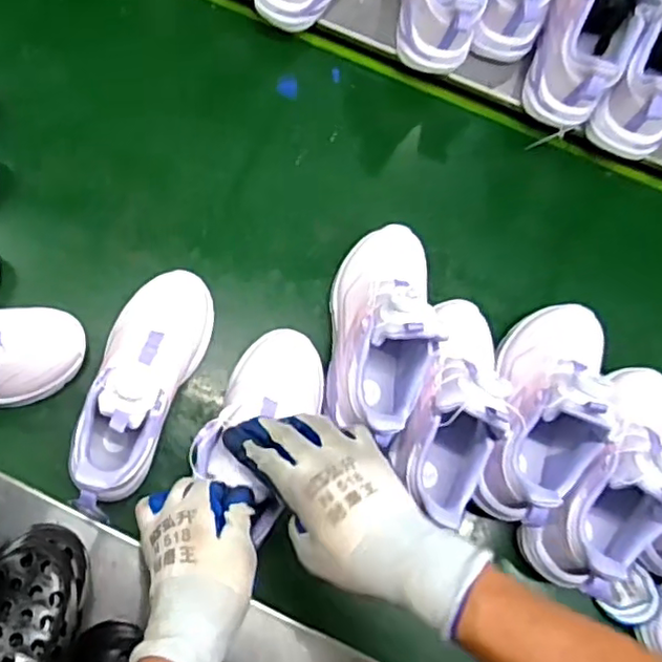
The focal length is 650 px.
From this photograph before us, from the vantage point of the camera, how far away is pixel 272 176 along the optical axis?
2.254ft

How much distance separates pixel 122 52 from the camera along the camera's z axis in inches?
27.13

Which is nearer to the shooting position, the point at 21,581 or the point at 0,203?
the point at 21,581

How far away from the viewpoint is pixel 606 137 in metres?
0.730

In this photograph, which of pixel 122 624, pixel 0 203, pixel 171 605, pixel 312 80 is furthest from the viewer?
pixel 312 80

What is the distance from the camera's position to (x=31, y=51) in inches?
26.23

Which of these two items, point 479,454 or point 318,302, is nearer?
point 479,454

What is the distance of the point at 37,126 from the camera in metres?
0.649

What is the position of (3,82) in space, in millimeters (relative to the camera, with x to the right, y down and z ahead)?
(-359, -273, 650)

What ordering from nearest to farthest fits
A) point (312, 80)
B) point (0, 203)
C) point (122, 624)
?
point (122, 624) → point (0, 203) → point (312, 80)

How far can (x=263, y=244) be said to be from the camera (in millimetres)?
666

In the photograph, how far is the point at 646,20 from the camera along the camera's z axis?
693 millimetres

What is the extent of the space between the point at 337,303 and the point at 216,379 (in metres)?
0.139

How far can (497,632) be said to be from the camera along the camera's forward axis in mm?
395

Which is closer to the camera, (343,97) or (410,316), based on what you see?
(410,316)

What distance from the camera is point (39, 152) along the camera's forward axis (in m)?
0.643

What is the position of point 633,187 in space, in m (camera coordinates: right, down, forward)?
(0.315, -0.157, 0.776)

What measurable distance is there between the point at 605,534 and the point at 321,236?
0.381 meters

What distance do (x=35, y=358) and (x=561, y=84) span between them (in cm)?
58.4

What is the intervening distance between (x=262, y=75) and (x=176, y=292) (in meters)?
0.290

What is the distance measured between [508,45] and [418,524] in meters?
0.523

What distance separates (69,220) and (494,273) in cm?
44.7

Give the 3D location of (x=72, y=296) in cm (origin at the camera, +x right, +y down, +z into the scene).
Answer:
(-26.0, -3.5, 61.1)
